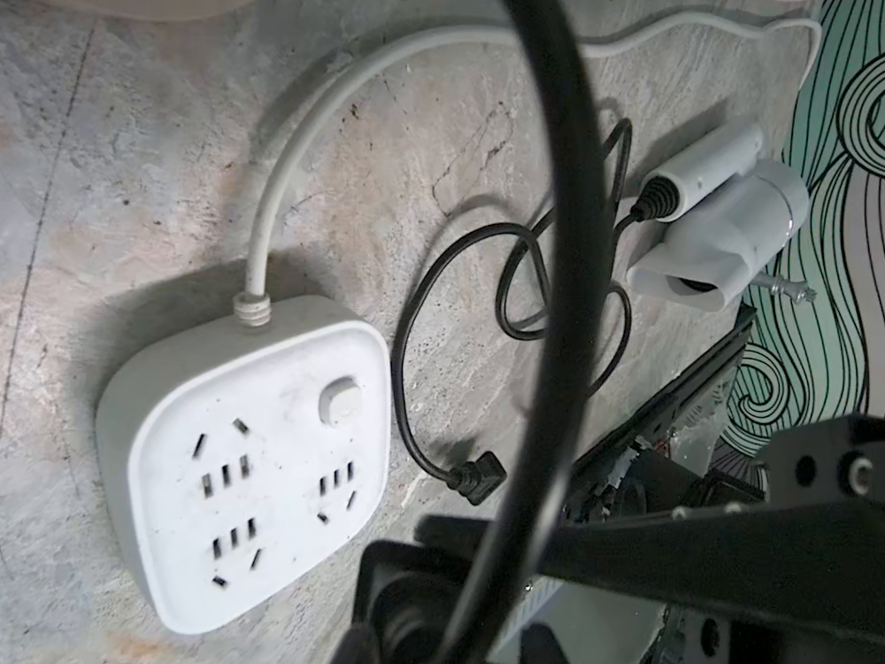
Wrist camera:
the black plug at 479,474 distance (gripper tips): 23.2cm
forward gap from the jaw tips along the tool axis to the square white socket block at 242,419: 9.0cm
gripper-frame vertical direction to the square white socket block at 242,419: Down
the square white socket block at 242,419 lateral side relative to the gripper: Left
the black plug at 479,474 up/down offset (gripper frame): Down by 13.3cm
